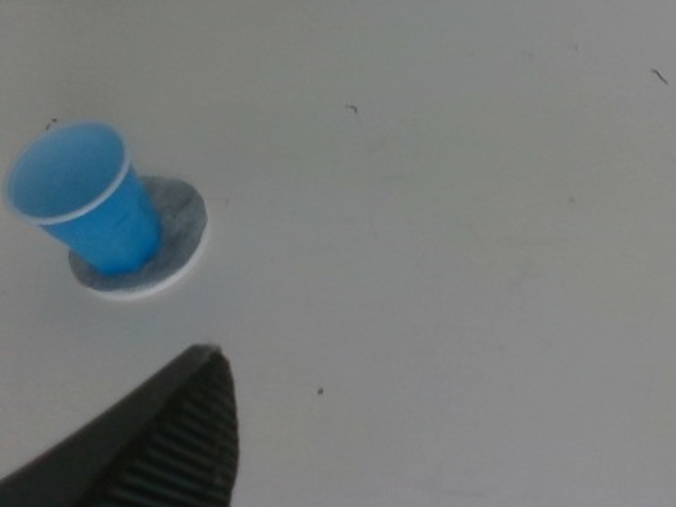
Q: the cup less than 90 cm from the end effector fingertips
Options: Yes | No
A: Yes
